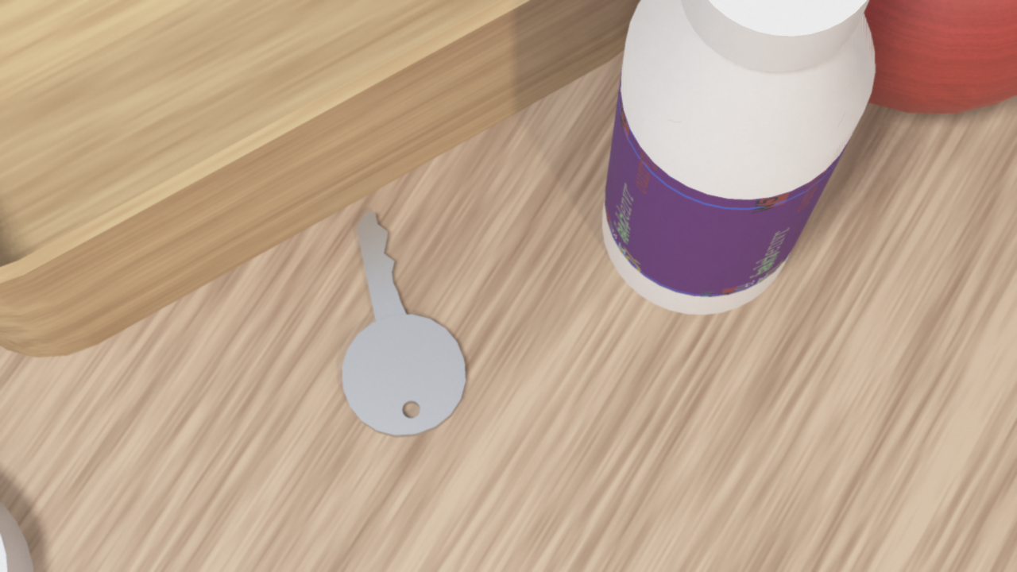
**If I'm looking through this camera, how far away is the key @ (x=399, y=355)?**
0.360 m.

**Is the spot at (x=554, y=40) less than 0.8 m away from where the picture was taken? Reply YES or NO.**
YES.

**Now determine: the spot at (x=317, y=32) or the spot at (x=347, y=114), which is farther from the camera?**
The spot at (x=317, y=32).

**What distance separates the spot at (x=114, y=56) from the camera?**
0.381 m.

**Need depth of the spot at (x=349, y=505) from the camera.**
0.353 m.

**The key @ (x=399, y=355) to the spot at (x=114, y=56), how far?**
0.101 m.

